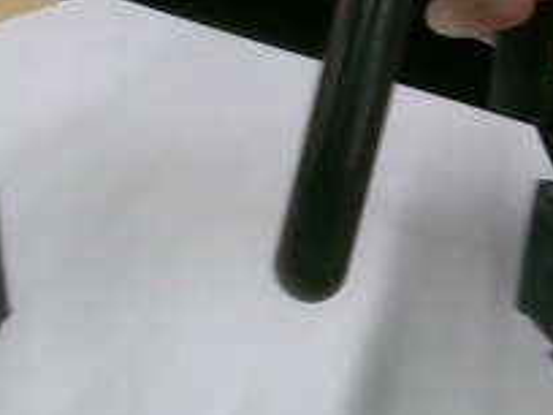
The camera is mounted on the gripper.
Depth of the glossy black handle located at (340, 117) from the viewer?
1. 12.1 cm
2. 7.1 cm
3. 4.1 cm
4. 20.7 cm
1. 12.1 cm
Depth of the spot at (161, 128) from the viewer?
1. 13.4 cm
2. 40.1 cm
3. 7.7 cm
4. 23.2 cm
2. 40.1 cm
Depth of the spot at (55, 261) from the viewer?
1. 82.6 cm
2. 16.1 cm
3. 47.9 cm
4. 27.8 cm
4. 27.8 cm
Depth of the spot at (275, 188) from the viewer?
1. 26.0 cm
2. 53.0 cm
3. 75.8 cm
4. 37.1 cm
4. 37.1 cm
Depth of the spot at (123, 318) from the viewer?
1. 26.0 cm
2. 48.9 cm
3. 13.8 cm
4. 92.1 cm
1. 26.0 cm
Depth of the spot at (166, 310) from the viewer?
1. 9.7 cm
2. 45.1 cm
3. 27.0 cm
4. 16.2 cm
3. 27.0 cm
